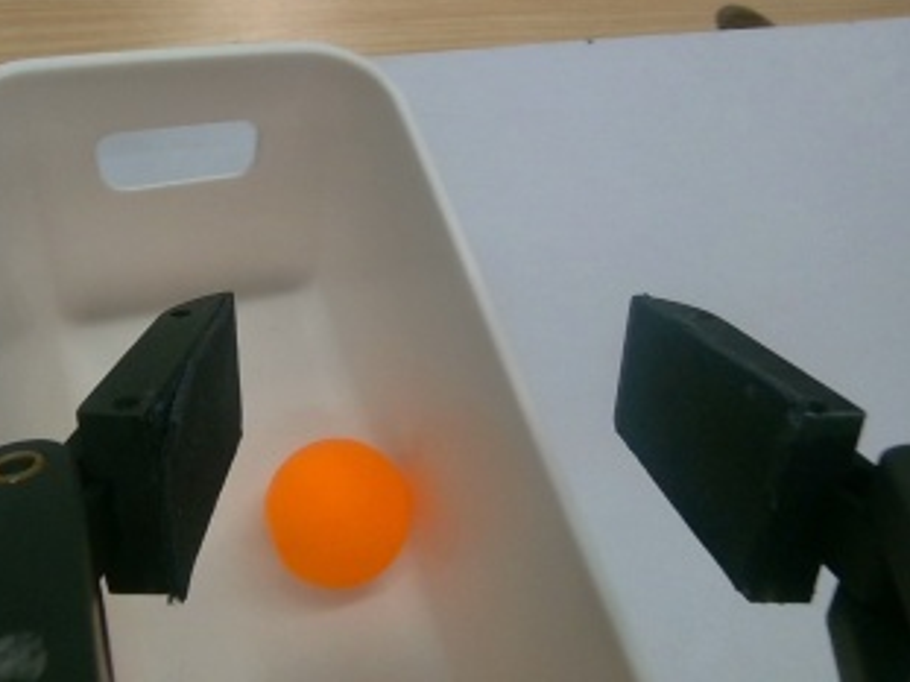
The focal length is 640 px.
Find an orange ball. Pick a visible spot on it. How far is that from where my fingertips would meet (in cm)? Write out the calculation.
Where the fingertips would meet: pixel (422, 342), depth ≈ 11.2 cm
Orange ball: pixel (337, 496), depth ≈ 18.0 cm
Ahead = object depth - fingertip depth = 18.0 - 11.2 = 6.8 cm
Right of the fingertips ≈ -1.8 cm
Down from the fingertips ≈ 4.5 cm
Straight-line distance = sqrt(ahead^2 + right^2 + down^2) = sqrt(6.8^2 + (-1.8)^2 + 4.5^2) = 8.4 cm
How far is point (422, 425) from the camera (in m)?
0.172
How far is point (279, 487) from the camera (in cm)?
18.2
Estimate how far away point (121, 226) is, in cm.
17.9
